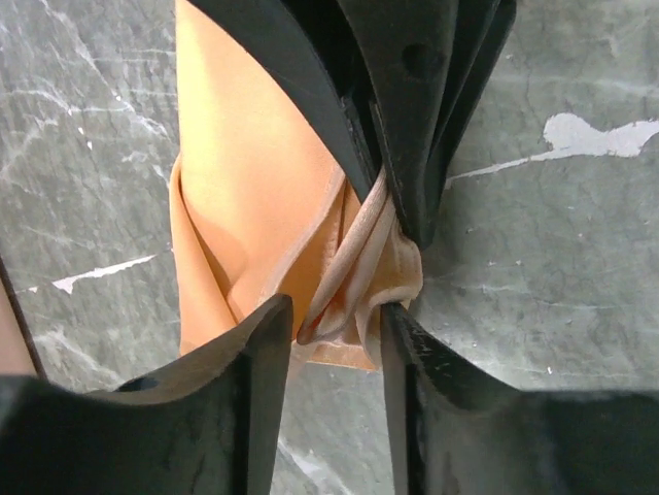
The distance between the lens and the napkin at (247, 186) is 19.2 cm.
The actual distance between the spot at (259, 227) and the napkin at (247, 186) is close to 1.8 cm.
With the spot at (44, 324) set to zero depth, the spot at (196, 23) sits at -11.2 cm.
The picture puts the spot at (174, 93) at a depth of 21.6 cm.
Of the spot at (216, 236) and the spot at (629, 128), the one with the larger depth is the spot at (216, 236).
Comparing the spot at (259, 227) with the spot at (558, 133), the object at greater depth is the spot at (259, 227).
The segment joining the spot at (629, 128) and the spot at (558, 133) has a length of 2.0 cm.
